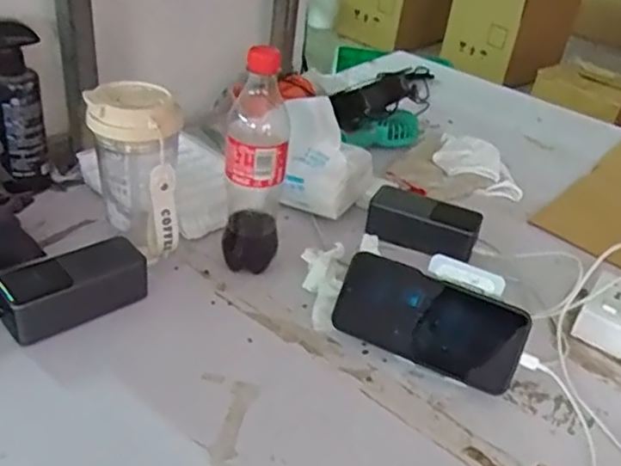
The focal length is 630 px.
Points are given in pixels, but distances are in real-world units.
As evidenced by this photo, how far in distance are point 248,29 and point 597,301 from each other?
2.158 feet

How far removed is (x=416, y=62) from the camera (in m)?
1.227

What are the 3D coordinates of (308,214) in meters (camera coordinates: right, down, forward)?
(-0.003, -0.023, 0.778)

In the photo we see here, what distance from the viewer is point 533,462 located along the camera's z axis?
1.727 feet

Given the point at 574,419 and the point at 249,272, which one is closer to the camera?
the point at 574,419

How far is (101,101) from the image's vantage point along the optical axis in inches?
22.76

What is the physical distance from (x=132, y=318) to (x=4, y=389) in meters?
0.129

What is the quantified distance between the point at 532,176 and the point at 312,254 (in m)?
0.552

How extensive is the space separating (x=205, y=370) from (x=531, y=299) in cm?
35.2

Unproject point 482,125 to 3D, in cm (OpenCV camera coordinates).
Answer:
(29.9, -18.6, 109.0)

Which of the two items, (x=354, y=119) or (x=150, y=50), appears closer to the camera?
(x=150, y=50)

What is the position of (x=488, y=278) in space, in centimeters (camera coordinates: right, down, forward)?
(16.6, 4.3, 58.5)

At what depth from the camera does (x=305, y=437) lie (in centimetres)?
52.3

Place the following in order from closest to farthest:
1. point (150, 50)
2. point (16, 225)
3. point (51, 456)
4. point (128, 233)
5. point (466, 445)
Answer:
point (51, 456) → point (466, 445) → point (16, 225) → point (128, 233) → point (150, 50)

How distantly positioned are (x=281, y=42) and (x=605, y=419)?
2.342 ft

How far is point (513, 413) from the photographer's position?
56.7 cm

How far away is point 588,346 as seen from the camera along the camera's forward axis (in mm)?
652

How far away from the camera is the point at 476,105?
3.596ft

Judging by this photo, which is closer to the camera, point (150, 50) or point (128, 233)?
point (128, 233)

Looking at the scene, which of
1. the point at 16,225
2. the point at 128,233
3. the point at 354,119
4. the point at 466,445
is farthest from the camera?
the point at 354,119

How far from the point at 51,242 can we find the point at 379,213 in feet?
1.229

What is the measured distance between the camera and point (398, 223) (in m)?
0.733

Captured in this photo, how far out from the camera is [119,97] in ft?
1.887
